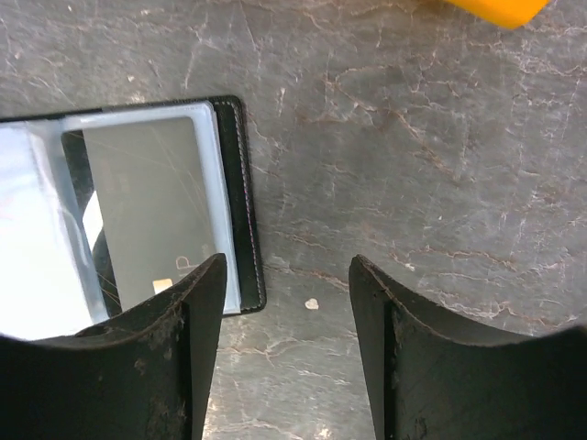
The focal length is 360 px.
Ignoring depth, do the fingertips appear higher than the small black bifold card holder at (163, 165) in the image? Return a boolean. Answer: False
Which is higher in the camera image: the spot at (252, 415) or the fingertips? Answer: The fingertips
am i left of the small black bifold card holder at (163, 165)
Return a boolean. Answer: False
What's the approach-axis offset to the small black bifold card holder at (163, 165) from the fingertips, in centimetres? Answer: Approximately 3.8 centimetres
